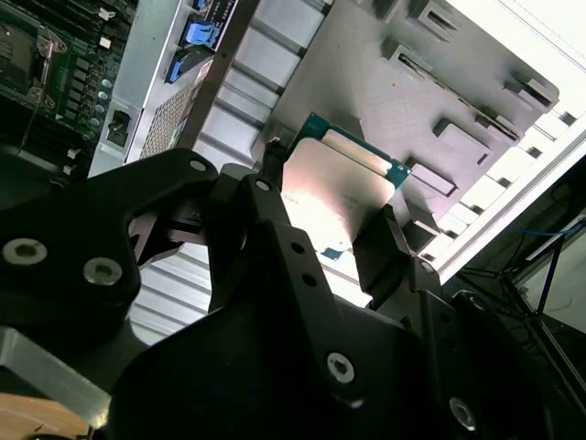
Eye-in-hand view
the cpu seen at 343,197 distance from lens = 15.3 centimeters
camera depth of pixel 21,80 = 32.4 centimeters
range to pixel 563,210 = 129.0 centimeters
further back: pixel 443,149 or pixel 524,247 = pixel 524,247
